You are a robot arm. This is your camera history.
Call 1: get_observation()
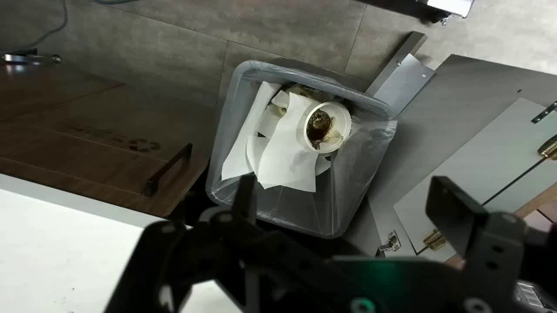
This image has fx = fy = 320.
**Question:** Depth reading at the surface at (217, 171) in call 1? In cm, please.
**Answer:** 84.7

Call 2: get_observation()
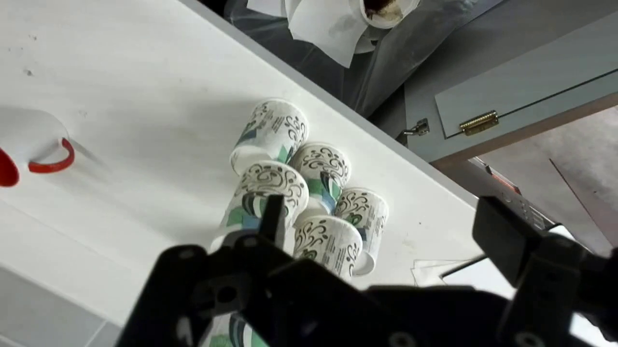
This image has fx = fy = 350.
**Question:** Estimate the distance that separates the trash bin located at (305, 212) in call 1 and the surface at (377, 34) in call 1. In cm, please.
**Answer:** 73.6

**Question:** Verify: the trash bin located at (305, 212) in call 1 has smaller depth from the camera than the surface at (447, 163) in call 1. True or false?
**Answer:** false

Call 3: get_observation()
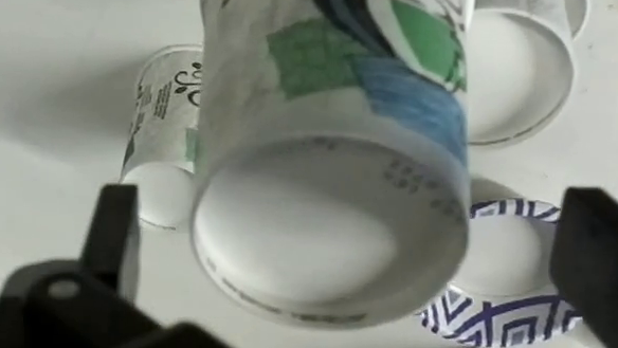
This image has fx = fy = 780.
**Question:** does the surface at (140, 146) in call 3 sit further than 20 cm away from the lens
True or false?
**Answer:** true

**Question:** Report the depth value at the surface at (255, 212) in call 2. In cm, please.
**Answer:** 34.6

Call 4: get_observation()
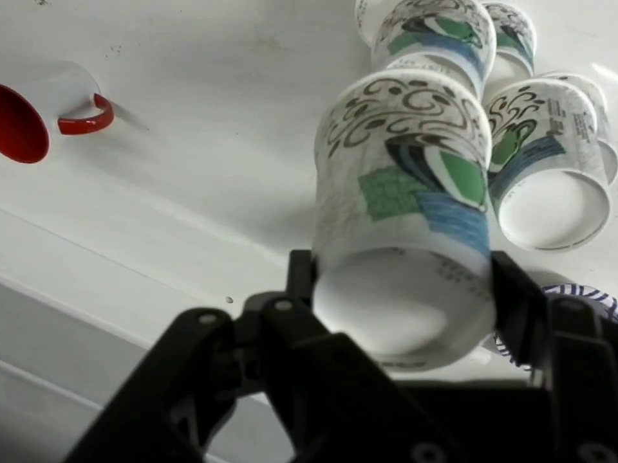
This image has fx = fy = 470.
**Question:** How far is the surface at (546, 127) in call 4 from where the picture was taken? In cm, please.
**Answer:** 29.4

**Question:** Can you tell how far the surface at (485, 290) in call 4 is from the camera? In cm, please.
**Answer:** 14.6

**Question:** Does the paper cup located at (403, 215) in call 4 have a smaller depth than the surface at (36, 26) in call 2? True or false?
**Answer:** true

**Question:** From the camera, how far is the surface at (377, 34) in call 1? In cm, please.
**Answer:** 118.8

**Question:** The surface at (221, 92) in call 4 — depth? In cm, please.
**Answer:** 52.8

